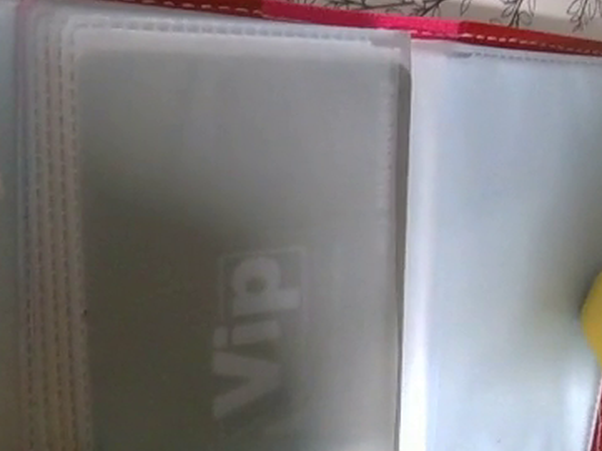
What distance separates point column 78, row 248 from the camera?
Roughly 3.2in
Could you estimate how far point column 202, row 346 is from the camera?
Roughly 3.7in
Please report the distance between the lens and point column 163, row 220.
Roughly 3.5in
Along the viewing direction, how far away is point column 198, row 137?
Roughly 3.5in
From point column 198, row 137, how far is point column 468, row 247?
Roughly 2.4in
dist point column 356, row 308 to point column 202, row 346?
Roughly 1.1in
Checking: how far is point column 271, row 423 from point column 163, row 220?
Roughly 1.5in
